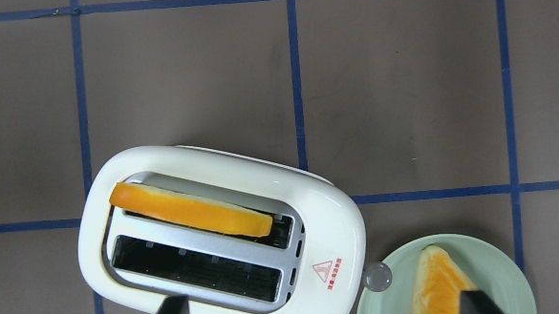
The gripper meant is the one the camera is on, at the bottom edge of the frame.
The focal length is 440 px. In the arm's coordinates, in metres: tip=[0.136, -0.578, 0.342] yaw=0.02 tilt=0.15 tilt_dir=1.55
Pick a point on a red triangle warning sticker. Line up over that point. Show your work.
Red triangle warning sticker: at (323, 268)
Spot straight below the gripper: (304, 227)
Gap right in the image: about 0.014 m
Gap up in the image: about -0.032 m
Image right, in the arm's axes = (cos(yaw), sin(yaw)) = (cos(0.02), sin(0.02)) = (1.000, 0.020)
Image up, in the arm's axes = (-sin(yaw), cos(yaw)) = (-0.020, 1.000)
Move = gap right * image right + gap up * image up = 0.014 * (1.000, 0.020) + (-0.032) * (-0.020, 1.000) = (0.015, -0.032) m
Goal = tip + move = (0.136, -0.578) + (0.015, -0.032) = (0.151, -0.610) m
Distance to move = sqrt(0.015^2 + (-0.032)^2) = 0.035 m
Already lined up (within 0.02 m)? 0.035 >= 0.02, so no
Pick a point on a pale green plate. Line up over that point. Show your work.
Pale green plate: at (383, 313)
Spot straight below the gripper: (304, 227)
Gap right in the image: about 0.094 m
Gap up in the image: about -0.125 m
Image right, in the arm's axes = (cos(yaw), sin(yaw)) = (cos(0.02), sin(0.02)) = (1.000, 0.020)
Image up, in the arm's axes = (-sin(yaw), cos(yaw)) = (-0.020, 1.000)
Move = gap right * image right + gap up * image up = 0.094 * (1.000, 0.020) + (-0.125) * (-0.020, 1.000) = (0.097, -0.123) m
Goal = tip + move = (0.136, -0.578) + (0.097, -0.123) = (0.233, -0.701) m
Distance to move = sqrt(0.097^2 + (-0.123)^2) = 0.157 m
Already lined up (within 0.02 m)? 0.157 >= 0.02, so no
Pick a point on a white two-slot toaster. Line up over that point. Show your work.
White two-slot toaster: at (285, 284)
Spot straight below the gripper: (304, 227)
Gap right in the image: about -0.015 m
Gap up in the image: about -0.045 m
Image right, in the arm's axes = (cos(yaw), sin(yaw)) = (cos(0.02), sin(0.02)) = (1.000, 0.020)
Image up, in the arm's axes = (-sin(yaw), cos(yaw)) = (-0.020, 1.000)
Move = gap right * image right + gap up * image up = -0.015 * (1.000, 0.020) + (-0.045) * (-0.020, 1.000) = (-0.014, -0.045) m
Goal = tip + move = (0.136, -0.578) + (-0.014, -0.045) = (0.122, -0.623) m
Distance to move = sqrt((-0.014)^2 + (-0.045)^2) = 0.047 m
Already lined up (within 0.02 m)? 0.047 >= 0.02, so no
